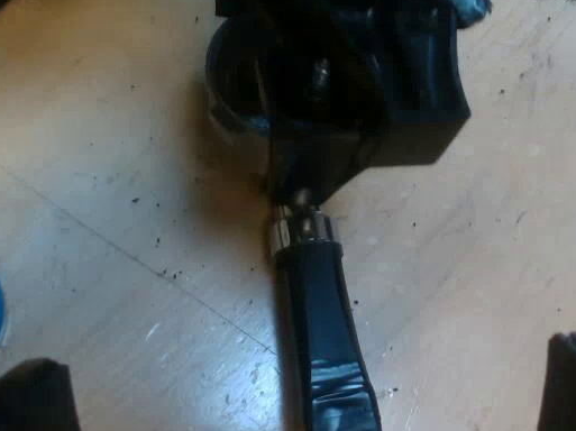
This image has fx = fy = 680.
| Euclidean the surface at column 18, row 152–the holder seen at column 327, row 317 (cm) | 13 |
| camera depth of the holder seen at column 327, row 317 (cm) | 24 |
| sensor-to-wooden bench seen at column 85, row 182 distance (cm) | 26 |
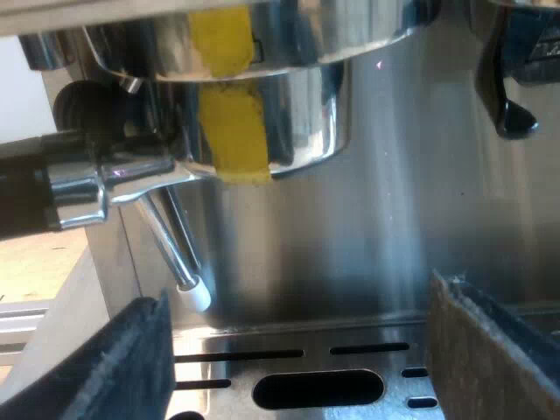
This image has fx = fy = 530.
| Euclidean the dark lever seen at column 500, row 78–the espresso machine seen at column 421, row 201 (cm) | 9 |
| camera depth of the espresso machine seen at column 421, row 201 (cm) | 24 |
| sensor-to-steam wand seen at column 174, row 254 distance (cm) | 24 |
